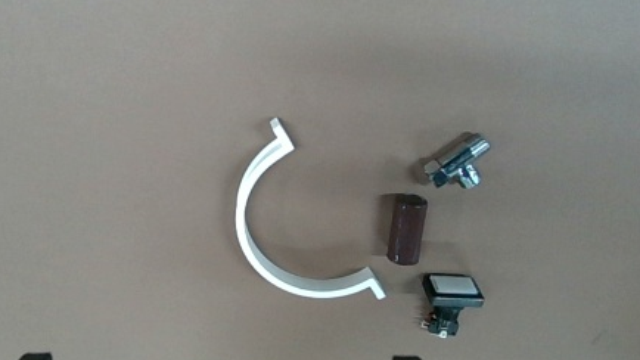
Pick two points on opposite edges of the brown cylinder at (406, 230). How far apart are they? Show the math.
Physical span ≈ 6.6 cm
Endpoints: (401, 265), (412, 194)
Span in pixels = sqrt((412 - 401)^2 + (265 - 194)^2) = 72 px
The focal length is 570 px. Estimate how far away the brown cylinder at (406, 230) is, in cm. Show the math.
Depth = focal length * physical span / span in pixels = 570 * 6.6 / 72 = 52.2 cm
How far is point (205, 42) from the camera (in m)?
0.486
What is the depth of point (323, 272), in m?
0.559
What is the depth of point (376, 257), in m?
0.555
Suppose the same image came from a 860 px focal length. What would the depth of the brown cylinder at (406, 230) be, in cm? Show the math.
Depth = focal length * physical span / span in pixels = 860 * 6.6 / 72 = 78.8 cm
